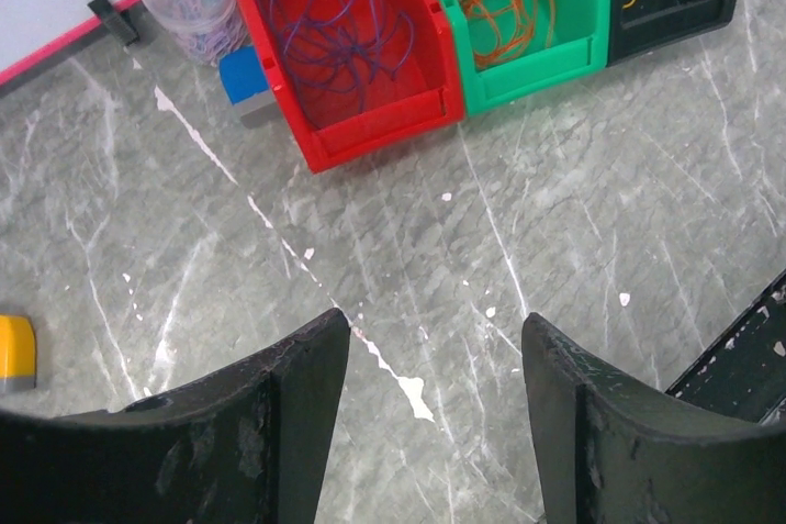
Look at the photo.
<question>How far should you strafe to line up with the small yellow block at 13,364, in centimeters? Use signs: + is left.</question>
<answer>+27.8</answer>
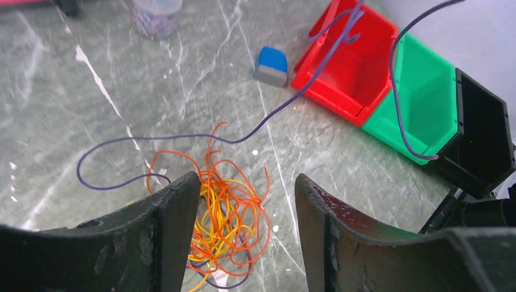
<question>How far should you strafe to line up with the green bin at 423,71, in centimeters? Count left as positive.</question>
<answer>-29.3</answer>
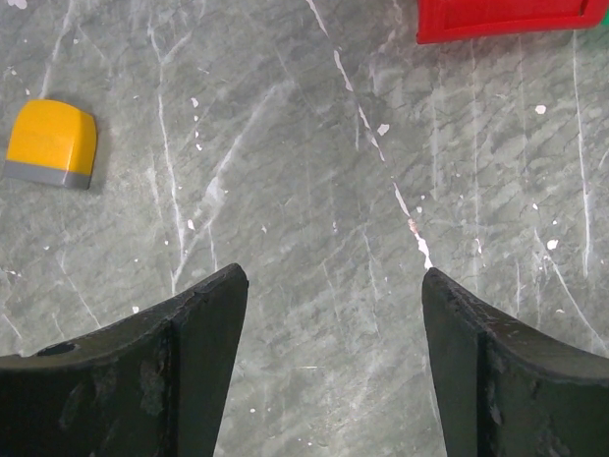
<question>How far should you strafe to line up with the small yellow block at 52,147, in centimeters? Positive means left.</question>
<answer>+17.9</answer>
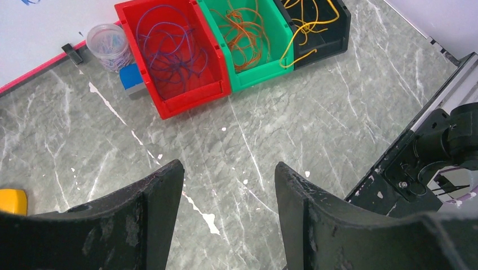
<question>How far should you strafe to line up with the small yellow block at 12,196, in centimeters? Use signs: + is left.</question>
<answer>+30.0</answer>
